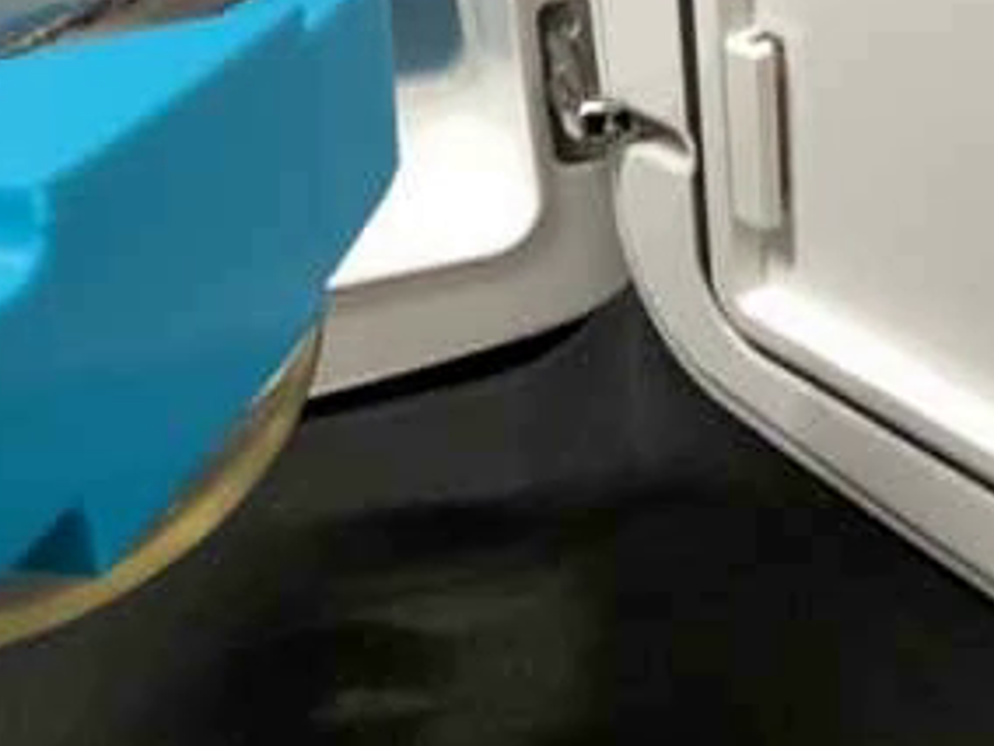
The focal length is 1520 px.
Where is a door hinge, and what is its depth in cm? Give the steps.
Position in the image: (589, 120)
Endpoints: (549, 6), (611, 151)
Size in the image = √((611 − 549)² + (151 − 6)²) = 158 px
Actual size ≈ 3.0 cm
Depth = focal length × actual size / size in the image = 1520 × 3.0 / 158 = 28.9 cm
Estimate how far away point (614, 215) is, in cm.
30.6
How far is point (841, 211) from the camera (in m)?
0.244
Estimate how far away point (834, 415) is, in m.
0.256
